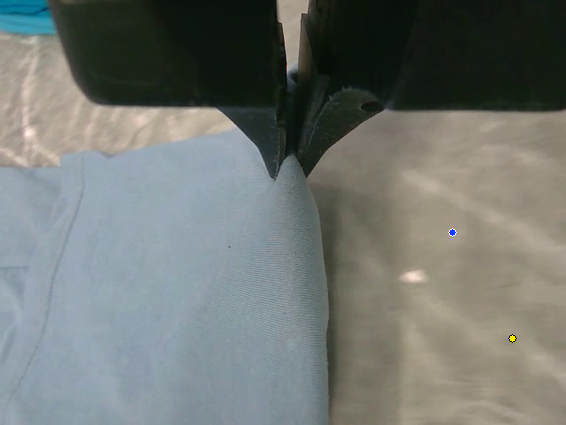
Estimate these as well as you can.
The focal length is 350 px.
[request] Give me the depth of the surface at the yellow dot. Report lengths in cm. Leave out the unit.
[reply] 14.8
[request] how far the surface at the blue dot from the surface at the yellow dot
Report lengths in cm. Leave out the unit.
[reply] 5.2
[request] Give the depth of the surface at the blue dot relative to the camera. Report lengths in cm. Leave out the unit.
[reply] 17.0
